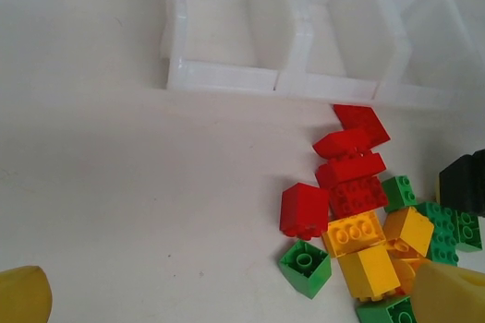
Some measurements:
Query: Which of the red lego at pixel column 304, row 202 or the green brick at pixel column 396, row 186 would come nearer the other if slid leftward in the camera's view?
Result: the green brick
Query: Suppose the picture is rotated 180 degrees. Which side of the gripper would the green lego at pixel column 304, row 265 then be on, left or right?
Result: left
Query: Counting sideways only, which of the red lego at pixel column 304, row 202 or the green brick at pixel column 396, row 186 sits farther from the right side of the frame?
Result: the red lego
Query: With a gradient filter shading the upper part of the frame, which of the green lego at pixel column 304, row 265 or the green brick at pixel column 396, row 186 receives heavier shading?
Result: the green brick
